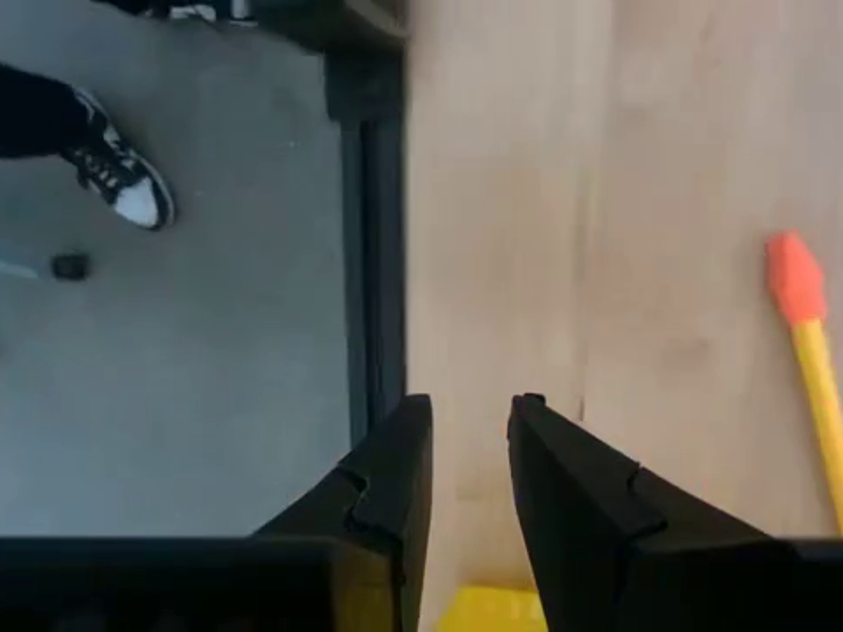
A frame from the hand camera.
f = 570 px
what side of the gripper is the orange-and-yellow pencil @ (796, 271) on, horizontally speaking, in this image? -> right
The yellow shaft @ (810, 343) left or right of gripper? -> right
